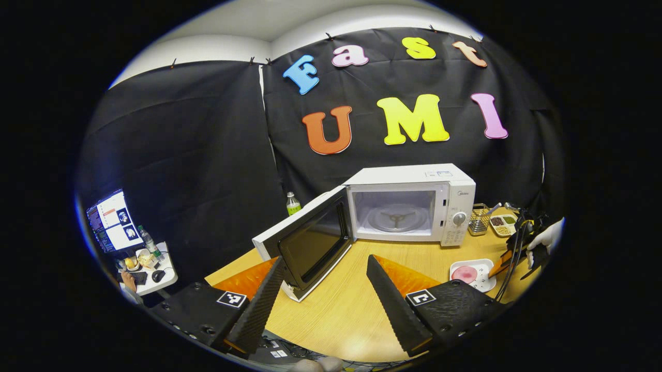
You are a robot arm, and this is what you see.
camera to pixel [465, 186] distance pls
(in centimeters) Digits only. 32.1
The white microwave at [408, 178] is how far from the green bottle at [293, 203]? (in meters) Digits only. 0.451
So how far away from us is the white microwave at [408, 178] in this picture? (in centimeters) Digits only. 45.7
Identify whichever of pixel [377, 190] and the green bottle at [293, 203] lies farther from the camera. green bottle at [293, 203]
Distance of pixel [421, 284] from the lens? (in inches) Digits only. 3.2
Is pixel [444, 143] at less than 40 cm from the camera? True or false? false
